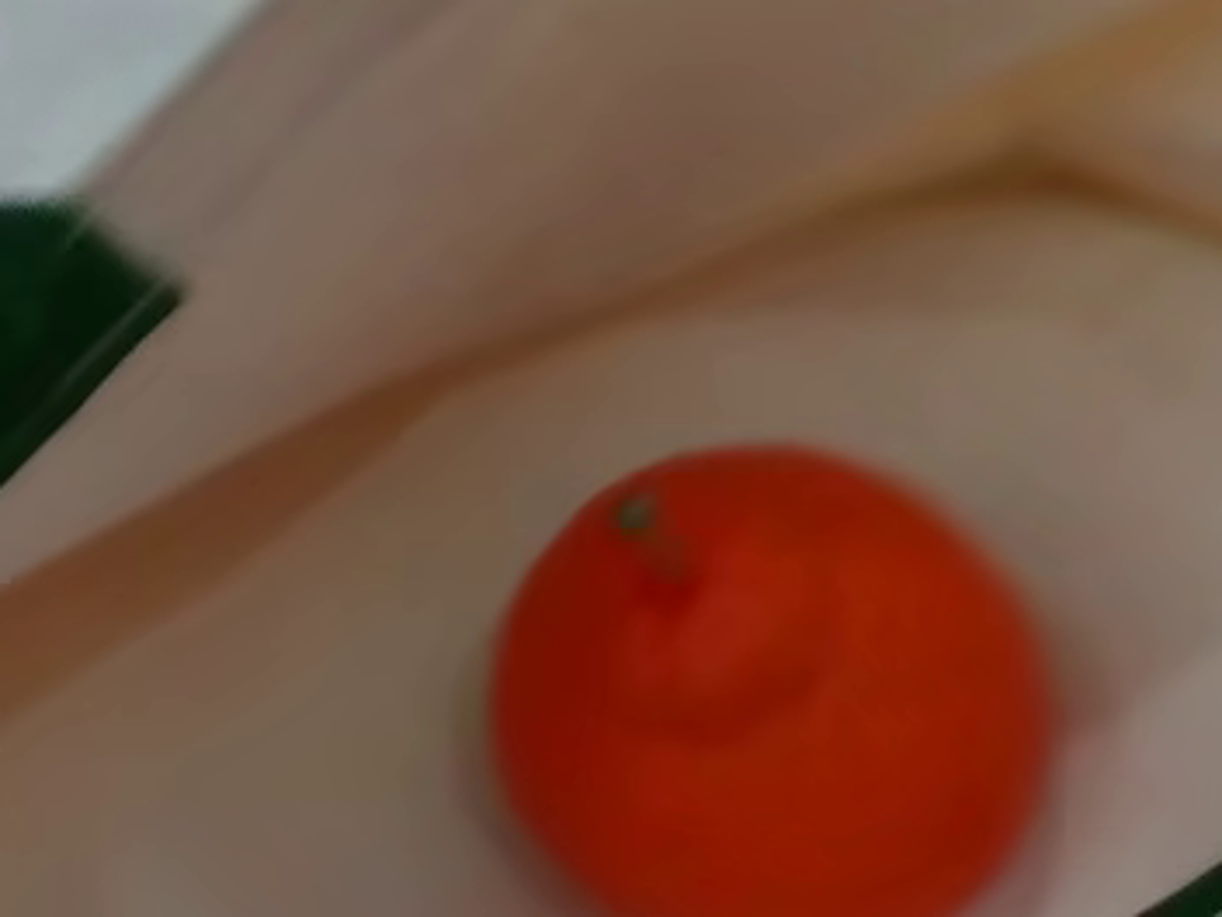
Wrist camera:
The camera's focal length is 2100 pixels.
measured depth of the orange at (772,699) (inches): 11.9
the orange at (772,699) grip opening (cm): 8.3
